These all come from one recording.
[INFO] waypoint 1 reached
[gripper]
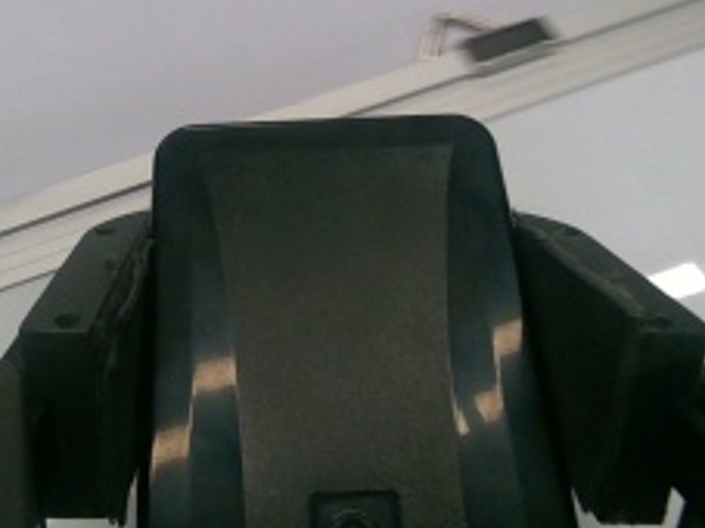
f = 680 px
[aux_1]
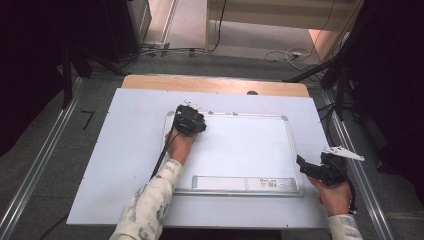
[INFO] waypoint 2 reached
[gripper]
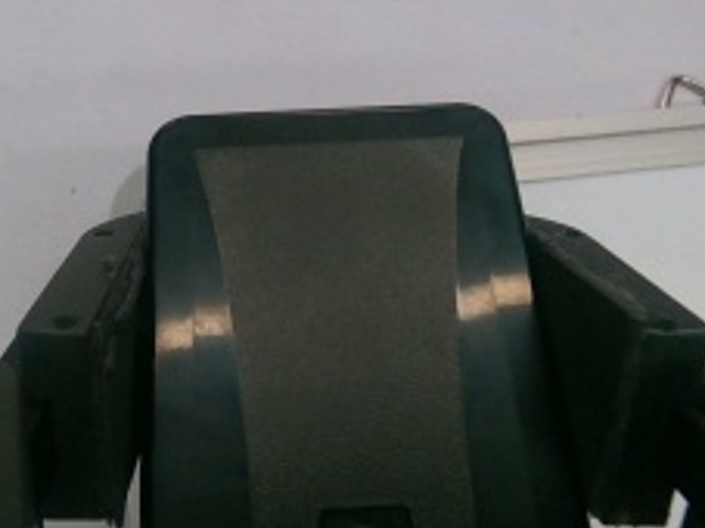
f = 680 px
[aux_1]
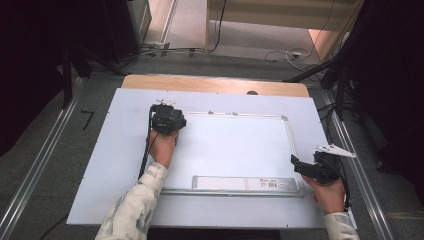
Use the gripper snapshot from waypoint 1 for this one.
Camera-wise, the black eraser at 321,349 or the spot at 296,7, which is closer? black eraser at 321,349
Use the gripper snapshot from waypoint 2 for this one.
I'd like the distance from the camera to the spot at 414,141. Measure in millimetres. 99
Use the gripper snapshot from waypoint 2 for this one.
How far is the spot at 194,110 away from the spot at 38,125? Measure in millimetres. 41
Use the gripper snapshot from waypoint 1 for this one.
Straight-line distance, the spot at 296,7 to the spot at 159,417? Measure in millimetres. 115
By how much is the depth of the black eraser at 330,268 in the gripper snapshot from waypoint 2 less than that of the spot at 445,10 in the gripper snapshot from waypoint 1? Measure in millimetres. 74
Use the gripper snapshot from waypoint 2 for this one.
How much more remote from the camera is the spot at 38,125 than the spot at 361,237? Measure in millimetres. 77
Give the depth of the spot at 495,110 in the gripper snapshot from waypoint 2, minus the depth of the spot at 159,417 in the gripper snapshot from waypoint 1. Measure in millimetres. 116
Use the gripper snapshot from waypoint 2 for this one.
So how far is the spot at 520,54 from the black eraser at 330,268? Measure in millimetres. 142
